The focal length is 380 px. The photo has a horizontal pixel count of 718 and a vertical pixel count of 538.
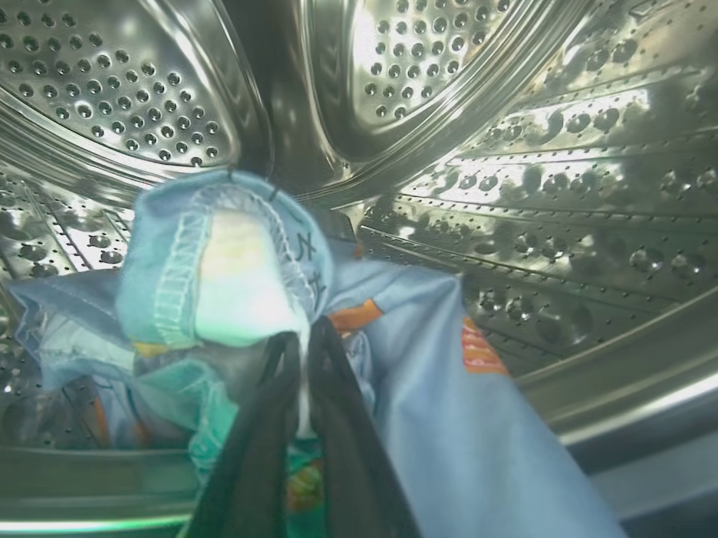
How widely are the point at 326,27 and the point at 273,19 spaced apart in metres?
0.035

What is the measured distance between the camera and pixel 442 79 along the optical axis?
0.306m

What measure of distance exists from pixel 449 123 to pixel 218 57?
187 mm

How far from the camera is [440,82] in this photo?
0.307 m

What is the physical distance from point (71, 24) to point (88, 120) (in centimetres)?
6.4

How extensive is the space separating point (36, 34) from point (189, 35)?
105 mm

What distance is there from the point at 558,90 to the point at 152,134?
0.312m

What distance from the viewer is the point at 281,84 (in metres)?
0.273

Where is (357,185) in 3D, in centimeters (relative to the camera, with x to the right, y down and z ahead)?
(-0.2, -7.5, 34.4)

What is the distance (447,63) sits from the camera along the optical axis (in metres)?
0.300

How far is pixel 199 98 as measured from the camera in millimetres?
284

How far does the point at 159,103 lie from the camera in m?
0.280

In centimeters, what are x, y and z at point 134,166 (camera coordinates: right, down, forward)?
(-18.7, -8.6, 29.8)

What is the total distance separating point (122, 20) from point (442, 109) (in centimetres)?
24.2

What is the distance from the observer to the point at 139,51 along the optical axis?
0.253 meters

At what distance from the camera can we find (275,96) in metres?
0.281

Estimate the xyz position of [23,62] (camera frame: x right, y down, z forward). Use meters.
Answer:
(-0.236, -0.148, 0.238)

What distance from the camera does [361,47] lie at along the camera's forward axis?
0.270m
